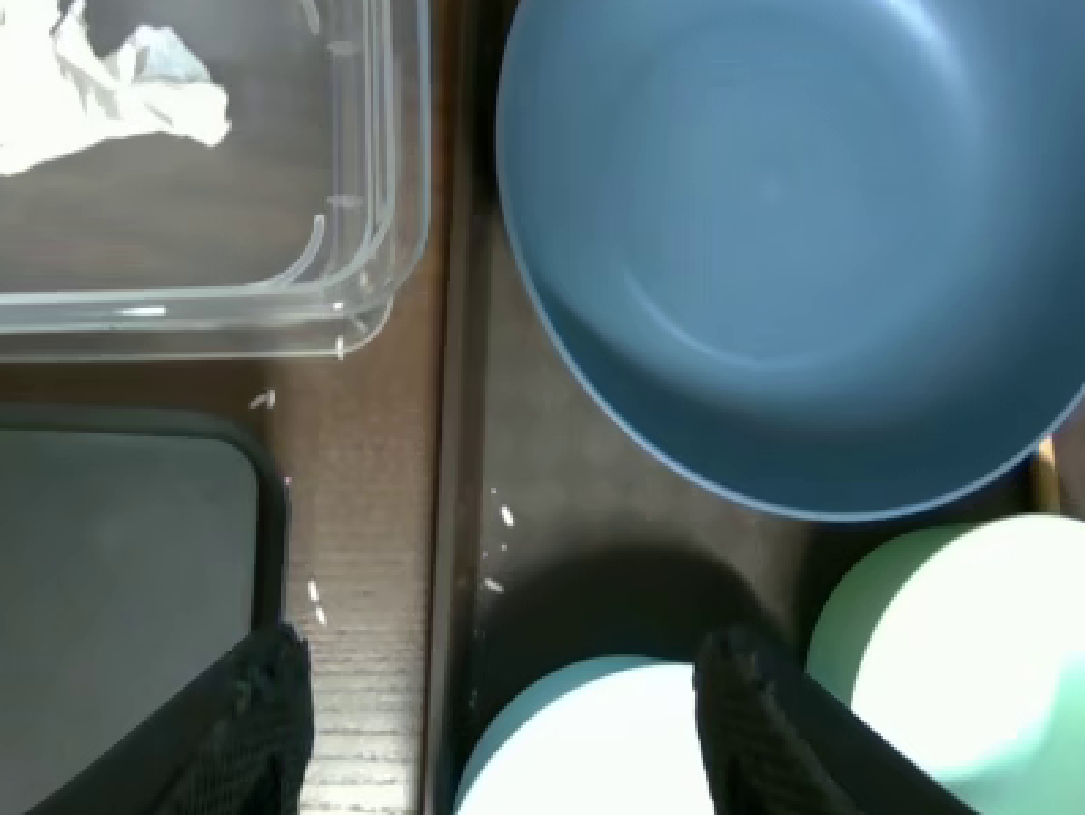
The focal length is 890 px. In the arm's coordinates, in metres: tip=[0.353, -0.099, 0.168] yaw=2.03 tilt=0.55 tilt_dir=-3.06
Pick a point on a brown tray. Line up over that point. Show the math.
Brown tray: pixel (598, 560)
Spot straight below the gripper: (367, 497)
Gap right in the picture ≈ 0.073 m
Gap up in the picture ≈ -0.021 m
Picture right, in the arm's axes = (cos(yaw), sin(yaw)) = (cos(2.03), sin(2.03)) = (-0.443, 0.896)
Picture up, in the arm's axes = (-sin(yaw), cos(yaw)) = (-0.896, -0.443)
Move = gap right × picture right + gap up × picture up = 0.073 × (-0.443, 0.896) + (-0.021) × (-0.896, -0.443) = (-0.014, 0.075) m
Goal = tip + move = (0.353, -0.099) + (-0.014, 0.075) = (0.339, -0.024) m
Distance to move = √((-0.014)² + 0.075²) = 0.076 m
Lined up already (within 0.02 m)? 0.076 ≥ 0.02, so no
